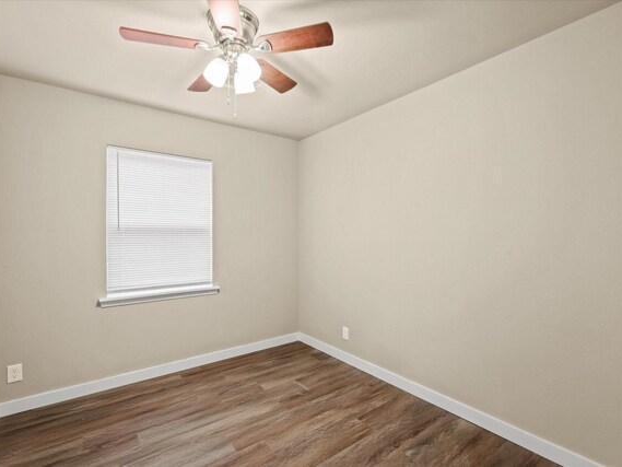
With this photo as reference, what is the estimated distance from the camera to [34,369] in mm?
2600

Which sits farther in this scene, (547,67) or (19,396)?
(19,396)

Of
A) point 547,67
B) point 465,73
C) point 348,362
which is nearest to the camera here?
point 547,67

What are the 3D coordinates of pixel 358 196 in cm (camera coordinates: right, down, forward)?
(47, -37, 337)

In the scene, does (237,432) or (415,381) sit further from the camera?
(415,381)

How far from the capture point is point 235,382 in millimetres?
3055

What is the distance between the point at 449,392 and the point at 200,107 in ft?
10.6

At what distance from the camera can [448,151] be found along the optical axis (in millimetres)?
2574

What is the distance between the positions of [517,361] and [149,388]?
2922 mm

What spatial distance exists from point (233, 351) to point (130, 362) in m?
1.00

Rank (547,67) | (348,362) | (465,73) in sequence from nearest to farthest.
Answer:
(547,67), (465,73), (348,362)

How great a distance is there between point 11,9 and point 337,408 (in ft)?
10.8

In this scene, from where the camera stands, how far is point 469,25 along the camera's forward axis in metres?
2.00

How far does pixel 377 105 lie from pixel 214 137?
66.9 inches

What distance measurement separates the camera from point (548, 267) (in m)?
2.07

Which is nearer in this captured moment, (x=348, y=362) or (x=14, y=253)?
(x=14, y=253)

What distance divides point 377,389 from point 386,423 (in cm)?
49

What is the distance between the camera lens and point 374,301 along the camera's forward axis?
3.20 metres

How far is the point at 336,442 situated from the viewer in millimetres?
2231

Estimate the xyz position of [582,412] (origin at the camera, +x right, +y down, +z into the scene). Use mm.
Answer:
(1568, 1037, 1942)

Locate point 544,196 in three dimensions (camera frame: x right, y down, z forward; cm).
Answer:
(145, -23, 208)

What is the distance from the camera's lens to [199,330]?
3412 mm

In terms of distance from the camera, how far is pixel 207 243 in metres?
3.49
